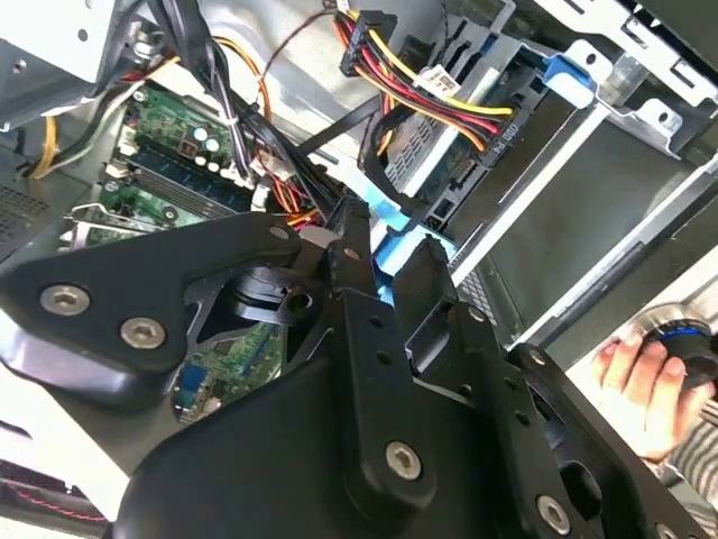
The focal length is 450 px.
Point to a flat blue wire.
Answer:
(392, 246)

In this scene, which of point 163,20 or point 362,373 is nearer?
point 362,373

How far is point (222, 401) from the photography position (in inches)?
16.31

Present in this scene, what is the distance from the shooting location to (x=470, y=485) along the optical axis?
0.072m

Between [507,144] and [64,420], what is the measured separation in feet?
0.508

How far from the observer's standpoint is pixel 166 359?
6.5 centimetres

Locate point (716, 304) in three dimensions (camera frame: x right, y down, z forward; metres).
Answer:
(0.333, 0.035, 0.408)

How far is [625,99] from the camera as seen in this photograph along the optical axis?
0.516ft

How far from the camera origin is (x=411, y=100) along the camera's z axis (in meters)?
0.163

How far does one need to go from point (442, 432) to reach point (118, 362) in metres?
0.054

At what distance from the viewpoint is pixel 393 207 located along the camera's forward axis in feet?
0.504

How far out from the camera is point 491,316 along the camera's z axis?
0.812 feet

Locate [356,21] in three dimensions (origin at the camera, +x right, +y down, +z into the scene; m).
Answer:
(0.000, -0.090, 0.162)

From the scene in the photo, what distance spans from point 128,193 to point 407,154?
0.221 meters

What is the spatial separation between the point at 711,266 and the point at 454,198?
1.123 feet

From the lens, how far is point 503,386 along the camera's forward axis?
9.0cm

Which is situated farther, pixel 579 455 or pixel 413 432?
pixel 579 455

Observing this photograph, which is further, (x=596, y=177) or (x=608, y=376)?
(x=608, y=376)
